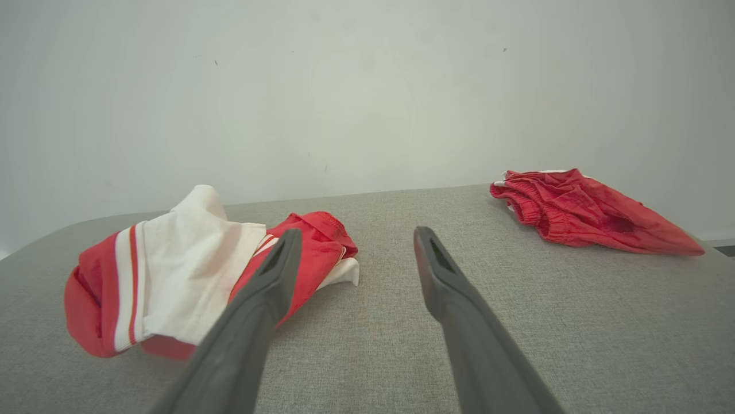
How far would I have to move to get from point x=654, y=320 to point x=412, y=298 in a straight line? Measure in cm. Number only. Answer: 18.9
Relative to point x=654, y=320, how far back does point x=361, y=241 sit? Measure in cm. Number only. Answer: 12.2
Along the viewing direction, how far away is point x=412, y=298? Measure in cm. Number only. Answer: 24.9
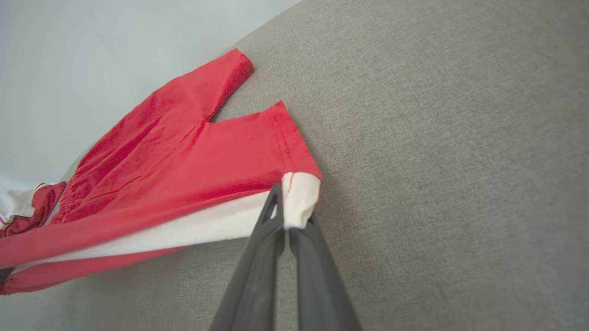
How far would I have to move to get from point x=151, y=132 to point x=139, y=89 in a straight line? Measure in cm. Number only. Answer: 48.6
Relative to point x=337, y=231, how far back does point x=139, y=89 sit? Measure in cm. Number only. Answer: 48.9
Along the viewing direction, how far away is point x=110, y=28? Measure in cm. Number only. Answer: 50.9
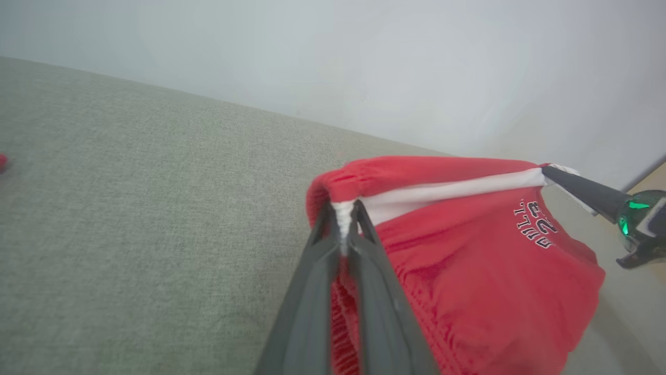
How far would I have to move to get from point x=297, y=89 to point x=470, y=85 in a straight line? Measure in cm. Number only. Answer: 35.9
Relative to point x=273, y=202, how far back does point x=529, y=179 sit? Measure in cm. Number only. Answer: 4.7
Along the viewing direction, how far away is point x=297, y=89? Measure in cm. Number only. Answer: 46.2
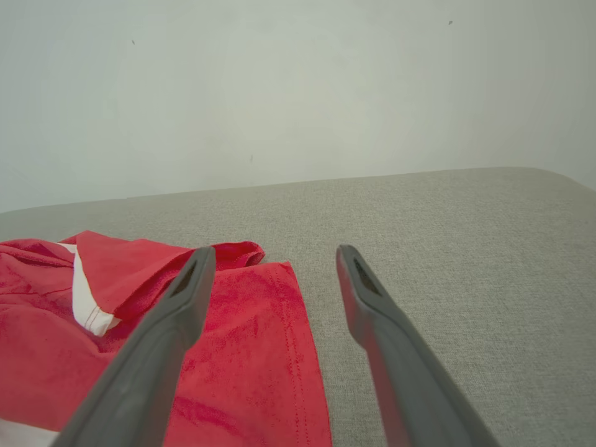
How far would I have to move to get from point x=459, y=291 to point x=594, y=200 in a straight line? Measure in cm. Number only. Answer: 26.1
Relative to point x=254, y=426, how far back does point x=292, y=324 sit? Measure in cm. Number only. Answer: 4.4
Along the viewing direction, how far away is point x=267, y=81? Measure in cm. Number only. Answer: 56.7
